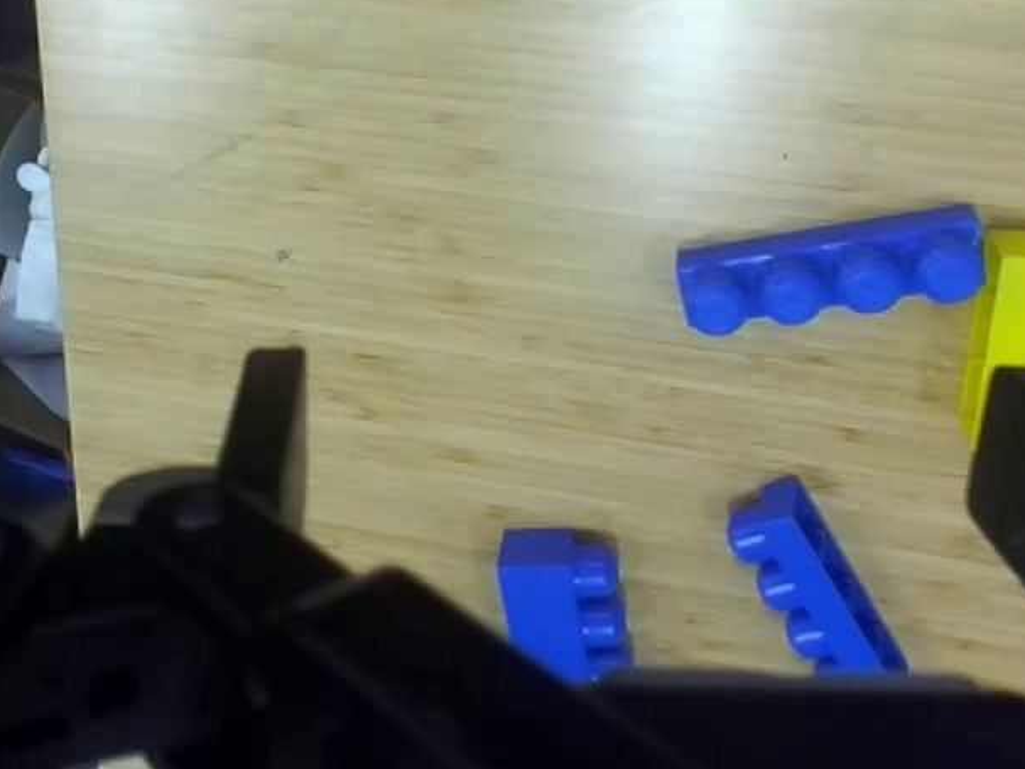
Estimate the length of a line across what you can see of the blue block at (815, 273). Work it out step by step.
Actual size ≈ 12.5 cm
Edge pixels: (681, 293), (982, 250)
Size in the image = √((982 - 681)² + (293 - 250)²) = 304 px
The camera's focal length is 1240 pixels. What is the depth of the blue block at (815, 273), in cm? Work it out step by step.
Distance from the camera = focal length · actual size / size in the image = 1240 · 12.5 / 304 = 51.0 cm
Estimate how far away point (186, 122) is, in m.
0.61
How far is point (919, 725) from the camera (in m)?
0.09
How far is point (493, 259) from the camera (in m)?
0.61
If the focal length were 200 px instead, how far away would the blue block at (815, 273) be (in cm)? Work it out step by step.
Distance from the camera = focal length · actual size / size in the image = 200 · 12.5 / 304 = 8.2 cm
